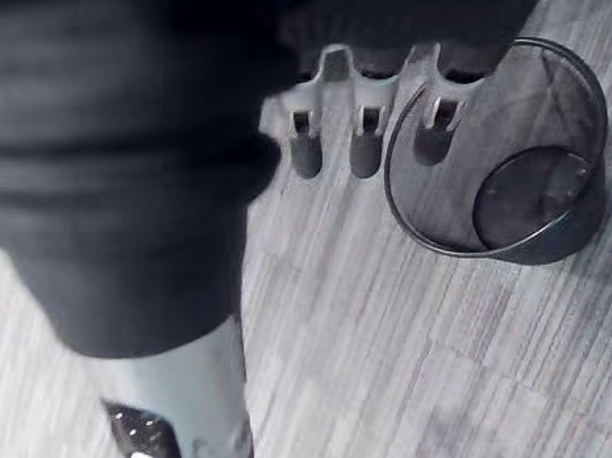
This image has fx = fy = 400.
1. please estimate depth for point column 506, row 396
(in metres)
0.517
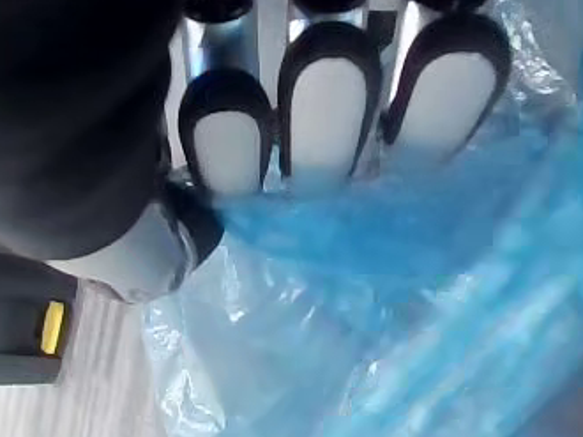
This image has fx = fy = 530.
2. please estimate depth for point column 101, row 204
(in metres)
0.072
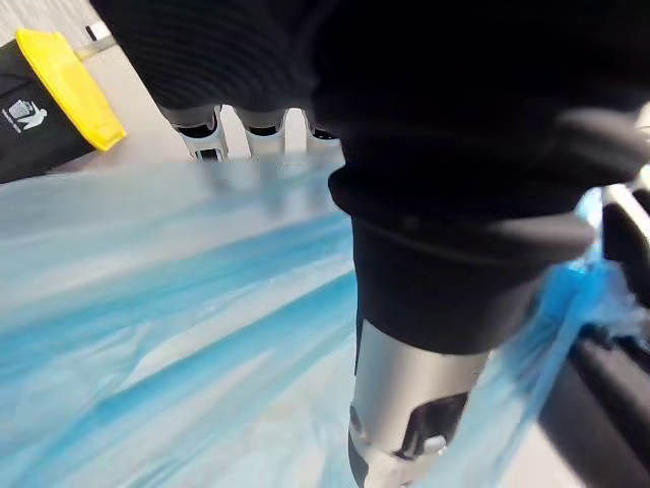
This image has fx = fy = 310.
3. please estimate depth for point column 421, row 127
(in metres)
0.052
